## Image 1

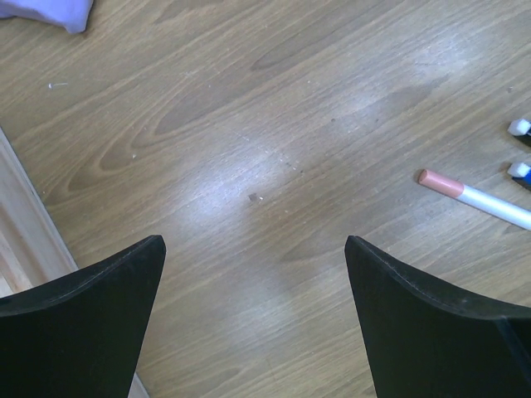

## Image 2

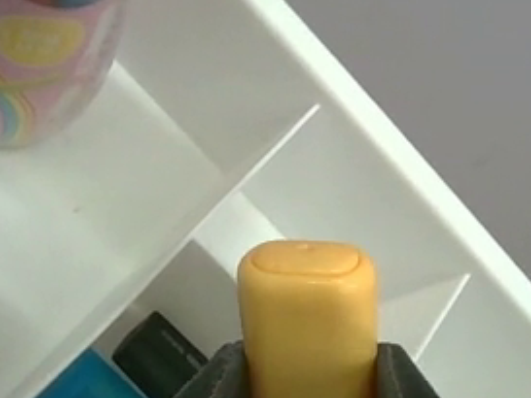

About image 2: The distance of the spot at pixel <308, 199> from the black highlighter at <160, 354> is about 6.2 cm.
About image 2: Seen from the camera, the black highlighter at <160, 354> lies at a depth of 19.8 cm.
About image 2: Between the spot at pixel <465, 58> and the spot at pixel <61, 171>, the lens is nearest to the spot at pixel <61, 171>.
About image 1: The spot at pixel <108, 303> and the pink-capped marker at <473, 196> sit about 25.5 cm from each other.
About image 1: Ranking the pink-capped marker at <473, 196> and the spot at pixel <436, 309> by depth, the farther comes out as the pink-capped marker at <473, 196>.
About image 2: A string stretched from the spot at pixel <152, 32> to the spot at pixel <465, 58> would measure 14.7 cm.
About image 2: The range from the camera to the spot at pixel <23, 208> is 21.5 cm.
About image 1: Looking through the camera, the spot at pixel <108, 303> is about 9.9 cm away.
